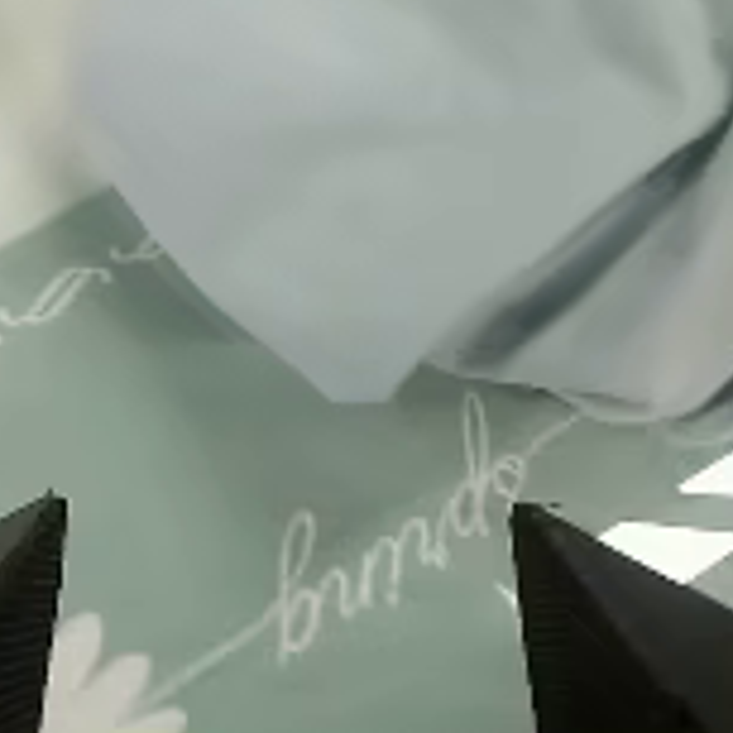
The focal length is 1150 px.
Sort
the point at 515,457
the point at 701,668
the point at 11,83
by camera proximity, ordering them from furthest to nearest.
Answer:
the point at 515,457
the point at 11,83
the point at 701,668

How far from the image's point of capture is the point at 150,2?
30.7 cm

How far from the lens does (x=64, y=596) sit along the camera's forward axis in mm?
318

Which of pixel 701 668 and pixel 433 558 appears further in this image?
pixel 433 558

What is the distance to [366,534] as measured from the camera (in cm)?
34.8

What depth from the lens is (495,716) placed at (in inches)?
14.58

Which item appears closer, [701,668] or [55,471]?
[701,668]

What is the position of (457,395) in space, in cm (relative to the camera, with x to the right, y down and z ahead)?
(2.8, 0.9, 35.3)

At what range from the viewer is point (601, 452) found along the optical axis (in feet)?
1.224

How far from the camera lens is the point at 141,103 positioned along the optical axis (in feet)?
1.015

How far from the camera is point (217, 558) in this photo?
0.333m

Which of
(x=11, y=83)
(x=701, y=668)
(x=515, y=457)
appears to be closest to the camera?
(x=701, y=668)

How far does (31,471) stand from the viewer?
311mm

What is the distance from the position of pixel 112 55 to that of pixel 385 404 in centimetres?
12.7

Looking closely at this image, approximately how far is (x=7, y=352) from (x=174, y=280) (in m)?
0.050

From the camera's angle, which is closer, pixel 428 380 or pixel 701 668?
pixel 701 668

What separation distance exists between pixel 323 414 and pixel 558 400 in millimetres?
77

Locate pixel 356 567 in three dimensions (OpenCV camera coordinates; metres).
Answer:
(-0.003, 0.061, 0.349)

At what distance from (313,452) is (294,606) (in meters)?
0.047

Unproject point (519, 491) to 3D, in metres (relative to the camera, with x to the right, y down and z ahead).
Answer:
(0.048, 0.039, 0.365)

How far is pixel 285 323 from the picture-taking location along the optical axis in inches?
12.95

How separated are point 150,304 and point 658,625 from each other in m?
0.244

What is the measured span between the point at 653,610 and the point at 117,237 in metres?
0.243
